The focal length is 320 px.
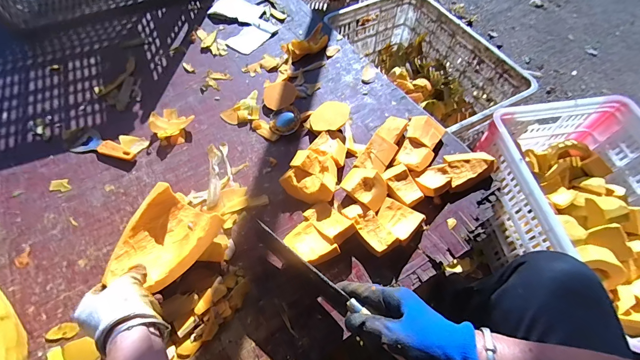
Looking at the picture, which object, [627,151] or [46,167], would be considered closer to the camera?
[46,167]

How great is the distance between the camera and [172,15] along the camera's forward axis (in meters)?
0.846

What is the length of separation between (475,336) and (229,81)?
0.652 metres

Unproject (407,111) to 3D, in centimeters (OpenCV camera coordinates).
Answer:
(18.2, -14.3, 66.1)

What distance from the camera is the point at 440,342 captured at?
0.321m

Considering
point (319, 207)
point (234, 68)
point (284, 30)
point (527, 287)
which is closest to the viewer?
point (527, 287)

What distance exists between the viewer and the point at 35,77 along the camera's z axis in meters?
0.730

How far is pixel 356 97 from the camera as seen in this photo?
2.222ft

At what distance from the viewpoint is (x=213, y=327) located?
0.445 m

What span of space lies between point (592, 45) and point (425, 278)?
1.322 metres

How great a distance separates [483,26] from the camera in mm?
1403

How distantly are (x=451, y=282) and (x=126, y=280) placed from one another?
73.5cm

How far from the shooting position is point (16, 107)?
681mm

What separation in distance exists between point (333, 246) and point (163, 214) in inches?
10.30

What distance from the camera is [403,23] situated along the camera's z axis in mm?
1114

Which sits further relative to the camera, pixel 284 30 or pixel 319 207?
pixel 284 30

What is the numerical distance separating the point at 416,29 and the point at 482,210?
78.9cm

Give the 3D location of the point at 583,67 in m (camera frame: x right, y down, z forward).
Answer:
(0.972, -0.416, 1.168)

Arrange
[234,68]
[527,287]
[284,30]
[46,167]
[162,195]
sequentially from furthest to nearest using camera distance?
[284,30] > [234,68] > [46,167] > [162,195] > [527,287]

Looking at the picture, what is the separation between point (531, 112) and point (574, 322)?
0.537 metres

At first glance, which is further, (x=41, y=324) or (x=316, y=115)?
(x=316, y=115)

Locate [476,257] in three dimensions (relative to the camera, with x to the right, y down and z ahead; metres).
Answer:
(0.423, 0.210, 0.857)

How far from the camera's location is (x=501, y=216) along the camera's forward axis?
0.778 m
